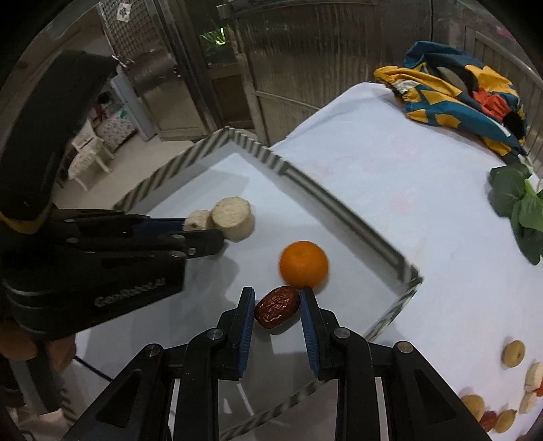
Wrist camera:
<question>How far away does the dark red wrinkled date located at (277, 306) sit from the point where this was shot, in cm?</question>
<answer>11.5 cm.</answer>
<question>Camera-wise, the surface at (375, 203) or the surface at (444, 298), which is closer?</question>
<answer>The surface at (444, 298).</answer>
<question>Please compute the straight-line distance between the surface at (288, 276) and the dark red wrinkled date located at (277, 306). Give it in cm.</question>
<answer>2.0 cm.</answer>
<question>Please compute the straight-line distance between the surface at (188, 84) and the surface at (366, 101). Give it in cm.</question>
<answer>160.0 cm.</answer>
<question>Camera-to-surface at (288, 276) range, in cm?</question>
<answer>12.6 cm.</answer>
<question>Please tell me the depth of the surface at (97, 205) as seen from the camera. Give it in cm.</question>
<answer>162.2 cm.</answer>
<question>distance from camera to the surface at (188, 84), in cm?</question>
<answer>120.6 cm.</answer>
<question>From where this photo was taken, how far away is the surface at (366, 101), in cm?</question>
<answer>25.9 cm.</answer>
